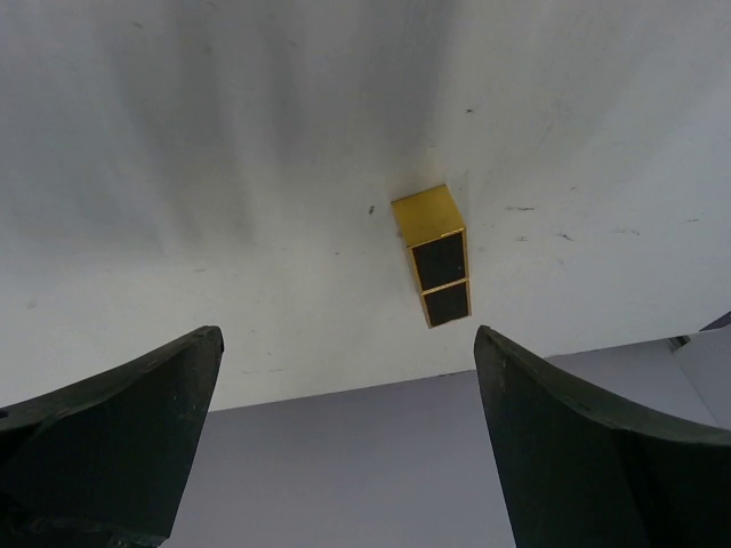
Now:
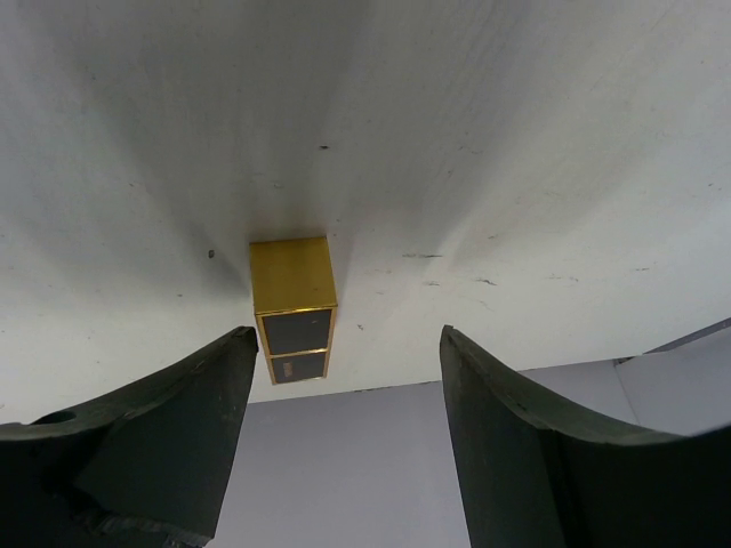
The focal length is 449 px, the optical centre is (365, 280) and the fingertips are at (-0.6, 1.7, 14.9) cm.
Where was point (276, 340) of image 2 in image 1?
[426, 273]
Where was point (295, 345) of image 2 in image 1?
[440, 277]
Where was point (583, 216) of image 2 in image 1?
[644, 164]
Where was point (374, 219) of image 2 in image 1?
[490, 173]
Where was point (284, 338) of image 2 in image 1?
[432, 270]
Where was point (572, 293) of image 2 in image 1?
[633, 249]
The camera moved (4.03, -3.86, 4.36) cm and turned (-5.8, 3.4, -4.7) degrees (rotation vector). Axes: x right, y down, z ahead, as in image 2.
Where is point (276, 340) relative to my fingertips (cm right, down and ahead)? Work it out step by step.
Same point in image 1: (426, 273)
Lens distortion: small
Corrected for the turn = (426, 273) rotated by (5.8, -3.4, 4.7) degrees = (402, 231)
Parallax in x = 402 - 276 = 126 px
Pixels from centre = 402 - 365 = 37 px
Depth = (focal length * move right - pixels from centre * move ahead) / parallax = (449 * 4.03 - 37 * 4.36) / 126 = (1809.47 - 161.32) / 126 = 1648.15 / 126 = 13.1 cm
Right of the camera = (x - centre x) * depth / focal length = (276 - 365) * 13.1 / 449 = -2.6 cm
Down from the camera = (y - centre y) * depth / focal length = (340 - 280) * 13.1 / 449 = 1.8 cm
Offset = (right, down, depth) - fingertips = (-2.6, 1.8, 13.1) - (-0.6, 1.7, 14.9) = (-2.0, 0.1, -1.8) cm
Between the fingers? maybe
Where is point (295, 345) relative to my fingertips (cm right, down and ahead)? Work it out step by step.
Same point in image 1: (440, 277)
Lens distortion: small
Corrected for the turn = (440, 277) rotated by (5.8, -3.4, 4.7) degrees = (415, 237)
Parallax in x = 415 - 295 = 120 px
Pixels from centre = 415 - 365 = 50 px
Depth = (focal length * move right - pixels from centre * move ahead) / parallax = (449 * 4.03 - 50 * 4.36) / 120 = (1809.47 - 218) / 120 = 1591.47 / 120 = 13.3 cm
Right of the camera = (x - centre x) * depth / focal length = (295 - 365) * 13.3 / 449 = -2.1 cm
Down from the camera = (y - centre y) * depth / focal length = (345 - 280) * 13.3 / 449 = 1.9 cm
Offset = (right, down, depth) - fingertips = (-2.1, 1.9, 13.3) - (-0.6, 1.7, 14.9) = (-1.5, 0.2, -1.6) cm
Between the fingers? maybe
